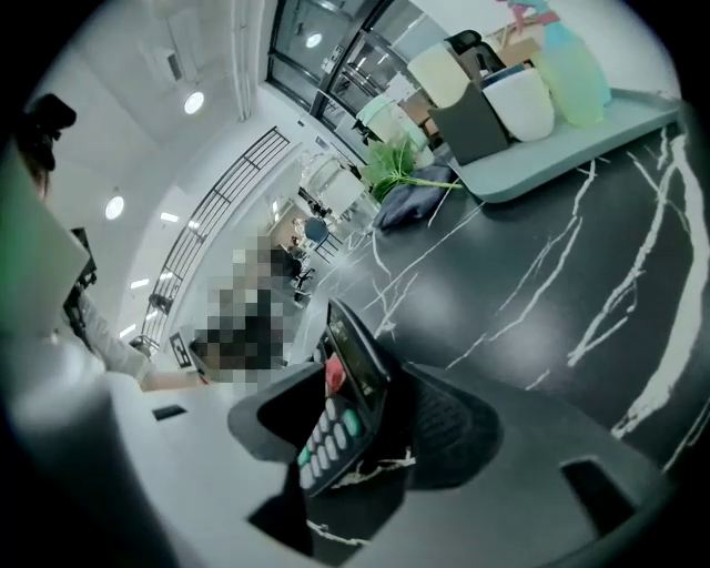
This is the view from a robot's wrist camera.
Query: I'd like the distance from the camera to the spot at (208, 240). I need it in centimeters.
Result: 354.9 centimeters
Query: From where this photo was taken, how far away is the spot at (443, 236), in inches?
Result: 6.4 inches
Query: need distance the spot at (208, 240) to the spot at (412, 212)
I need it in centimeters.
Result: 547.3 centimeters
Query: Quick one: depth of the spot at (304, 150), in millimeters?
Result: 3963 millimeters
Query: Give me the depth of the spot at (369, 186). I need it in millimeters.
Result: 349 millimeters
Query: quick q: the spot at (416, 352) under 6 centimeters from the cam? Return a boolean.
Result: false
